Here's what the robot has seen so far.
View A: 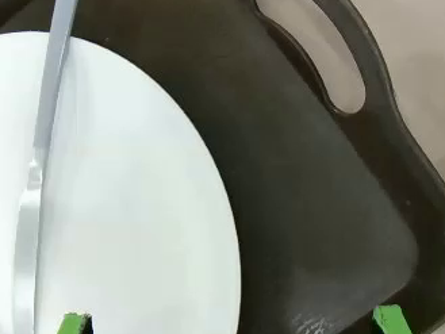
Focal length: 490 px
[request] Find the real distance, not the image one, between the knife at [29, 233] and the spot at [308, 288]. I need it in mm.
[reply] around 142 millimeters
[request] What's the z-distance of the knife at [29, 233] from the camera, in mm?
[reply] around 234 millimeters
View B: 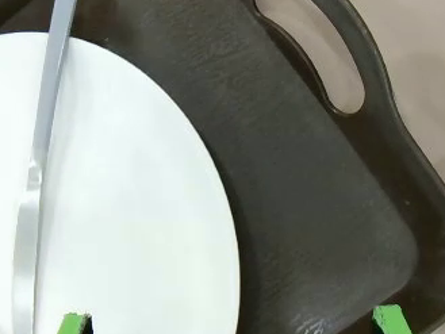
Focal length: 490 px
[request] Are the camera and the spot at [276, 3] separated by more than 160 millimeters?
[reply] yes
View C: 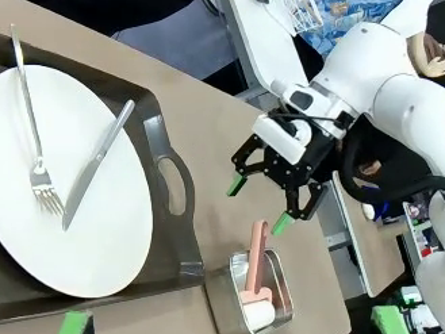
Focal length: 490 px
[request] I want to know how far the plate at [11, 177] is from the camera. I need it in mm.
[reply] around 431 millimeters
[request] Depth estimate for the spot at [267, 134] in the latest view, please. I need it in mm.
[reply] around 627 millimeters
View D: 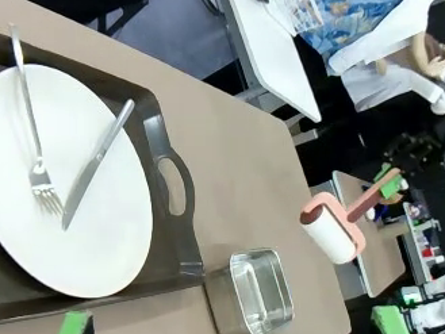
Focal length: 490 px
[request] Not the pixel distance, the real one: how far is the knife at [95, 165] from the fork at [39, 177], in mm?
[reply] around 84 millimeters
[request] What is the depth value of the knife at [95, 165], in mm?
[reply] around 535 millimeters
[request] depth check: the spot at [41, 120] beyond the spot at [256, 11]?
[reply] no
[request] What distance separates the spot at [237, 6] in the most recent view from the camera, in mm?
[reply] around 1467 millimeters
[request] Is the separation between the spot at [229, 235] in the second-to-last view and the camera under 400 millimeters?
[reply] no
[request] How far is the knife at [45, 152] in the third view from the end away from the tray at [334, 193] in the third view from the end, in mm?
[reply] around 144 millimeters
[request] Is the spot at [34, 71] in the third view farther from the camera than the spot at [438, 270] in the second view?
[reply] yes
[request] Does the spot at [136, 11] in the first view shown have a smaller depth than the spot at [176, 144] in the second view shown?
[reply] no
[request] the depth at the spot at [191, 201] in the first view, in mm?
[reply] around 220 millimeters
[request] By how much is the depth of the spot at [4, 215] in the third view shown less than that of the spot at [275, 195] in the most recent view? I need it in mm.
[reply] 657 millimeters
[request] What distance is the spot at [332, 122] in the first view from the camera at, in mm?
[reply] around 237 millimeters
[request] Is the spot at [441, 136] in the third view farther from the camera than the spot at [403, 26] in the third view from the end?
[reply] yes
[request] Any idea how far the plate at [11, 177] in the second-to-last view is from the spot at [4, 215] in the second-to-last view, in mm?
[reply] around 42 millimeters
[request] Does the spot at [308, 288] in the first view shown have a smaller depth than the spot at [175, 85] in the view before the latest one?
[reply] yes
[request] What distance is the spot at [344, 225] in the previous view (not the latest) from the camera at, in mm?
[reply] around 2193 millimeters
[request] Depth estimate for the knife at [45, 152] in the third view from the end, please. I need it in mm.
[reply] around 236 millimeters
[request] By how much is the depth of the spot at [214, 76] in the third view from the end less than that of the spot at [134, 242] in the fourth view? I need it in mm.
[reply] 300 millimeters
